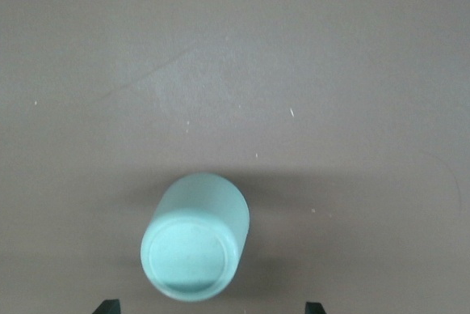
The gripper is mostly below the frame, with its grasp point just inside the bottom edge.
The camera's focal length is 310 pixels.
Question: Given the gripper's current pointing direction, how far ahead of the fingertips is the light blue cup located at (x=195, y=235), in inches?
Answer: 0.4 in

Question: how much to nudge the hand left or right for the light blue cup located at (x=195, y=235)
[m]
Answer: Left: 0.011 m

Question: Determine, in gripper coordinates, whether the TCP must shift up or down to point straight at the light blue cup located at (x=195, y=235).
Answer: Up

